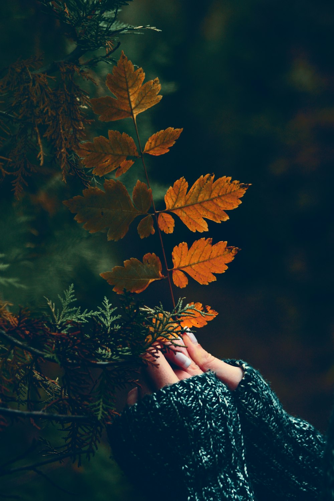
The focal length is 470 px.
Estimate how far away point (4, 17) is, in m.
0.483
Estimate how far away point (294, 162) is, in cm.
62.2
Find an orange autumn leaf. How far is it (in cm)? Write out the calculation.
Pixel: (203, 200)
Endpoints: (166, 208), (247, 187)
Size in pixels = sqrt((247 - 166)^2 + (208 - 187)^2) = 84 px
Actual size: about 8.2 cm
Depth = focal length * actual size / size in pixels = 470 * 8.2 / 84 = 45.9 cm
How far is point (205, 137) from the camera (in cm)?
60.8
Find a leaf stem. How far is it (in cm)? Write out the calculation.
Pixel: (155, 211)
Endpoints: (132, 112), (174, 307)
Size in pixels = sqrt((174 - 132)^2 + (307 - 112)^2) = 199 px
Actual size: about 19.6 cm
Depth = focal length * actual size / size in pixels = 470 * 19.6 / 199 = 46.3 cm
